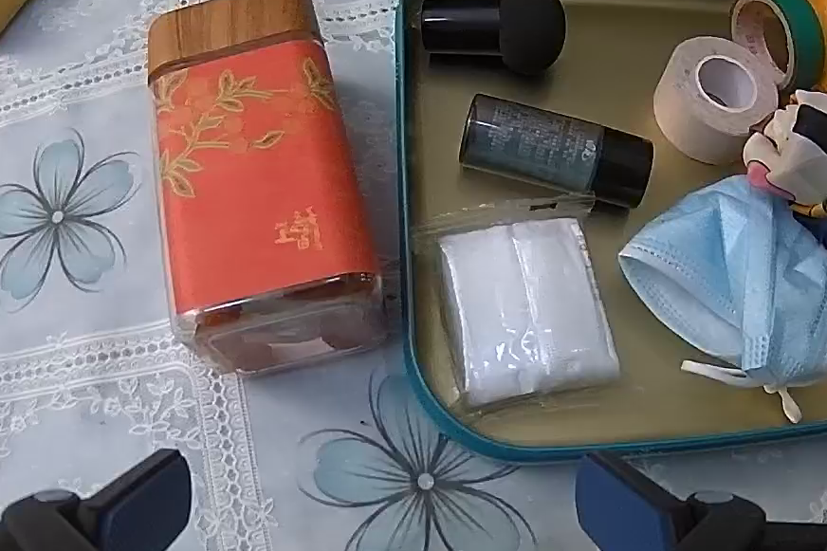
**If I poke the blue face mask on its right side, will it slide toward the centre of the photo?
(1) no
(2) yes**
2

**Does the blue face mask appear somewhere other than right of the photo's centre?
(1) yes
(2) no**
2

